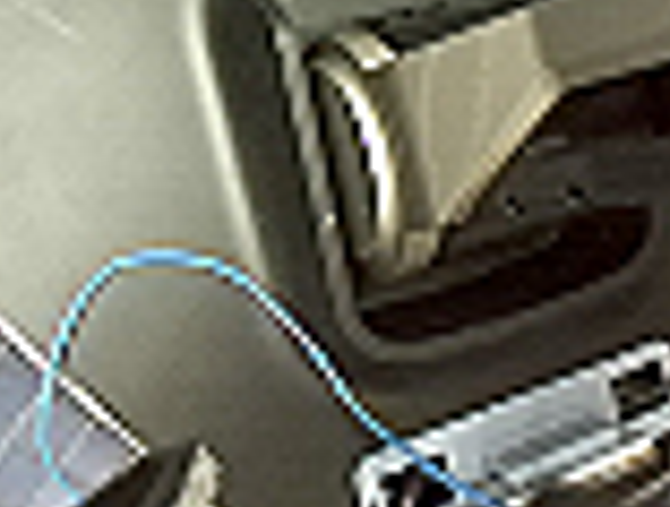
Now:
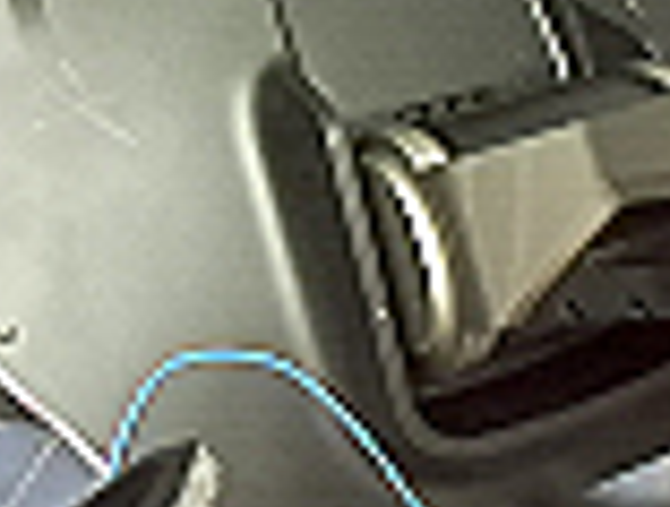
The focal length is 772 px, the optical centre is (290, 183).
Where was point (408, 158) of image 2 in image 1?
[356, 61]
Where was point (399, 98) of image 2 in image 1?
[354, 11]
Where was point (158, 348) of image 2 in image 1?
[101, 250]
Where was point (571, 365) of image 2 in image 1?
[510, 278]
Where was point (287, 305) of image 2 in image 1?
[235, 210]
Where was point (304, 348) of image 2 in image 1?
[250, 253]
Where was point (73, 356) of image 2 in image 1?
[14, 255]
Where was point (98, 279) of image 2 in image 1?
[41, 178]
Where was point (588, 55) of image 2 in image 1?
out of view
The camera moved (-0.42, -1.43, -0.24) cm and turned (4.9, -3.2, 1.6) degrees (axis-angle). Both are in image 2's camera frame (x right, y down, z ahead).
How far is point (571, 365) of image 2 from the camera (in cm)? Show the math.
Same point in image 1: (510, 278)
Lens distortion: small
Without the rotation = (510, 278) rotated by (-4.9, 3.2, -1.6) degrees = (565, 341)
Disparity in y = 341 - 365 = -24 px
Pixels from centre = 341 - 183 = 158 px
Depth = (focal length · move down - pixels from centre · move ahead) / disparity = (772 · (-1.43) - 158 · (-0.24)) / (-24) = (-1103.96 - (-37.92)) / (-24) = -1066.04 / (-24) = 44.4 cm
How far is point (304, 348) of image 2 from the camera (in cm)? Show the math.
Same point in image 1: (250, 253)
Lens distortion: small
Without the rotation = (250, 253) rotated by (-4.9, 3.2, -1.6) degrees = (296, 321)
Disparity in y = 321 - 348 = -27 px
Pixels from centre = 321 - 183 = 138 px
Depth = (focal length · move down - pixels from centre · move ahead) / disparity = (772 · (-1.43) - 138 · (-0.24)) / (-27) = (-1103.96 - (-33.12)) / (-27) = -1070.84 / (-27) = 39.7 cm
